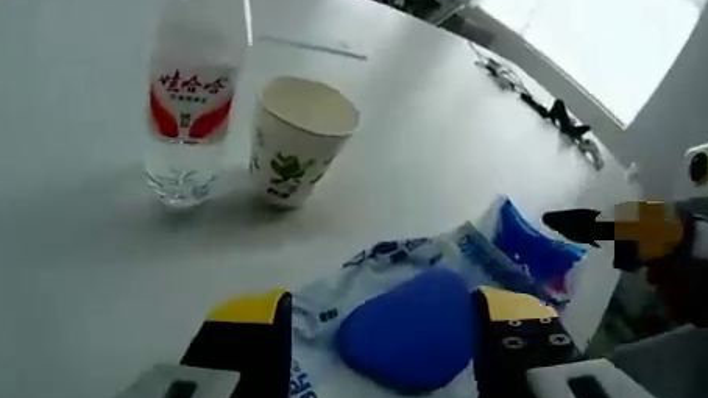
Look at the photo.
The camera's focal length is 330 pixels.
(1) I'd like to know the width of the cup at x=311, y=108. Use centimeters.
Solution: 5.8
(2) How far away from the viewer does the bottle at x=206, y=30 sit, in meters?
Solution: 0.132
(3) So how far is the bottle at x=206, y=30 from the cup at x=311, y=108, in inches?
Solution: 4.1
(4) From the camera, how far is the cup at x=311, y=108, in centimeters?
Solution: 22.7
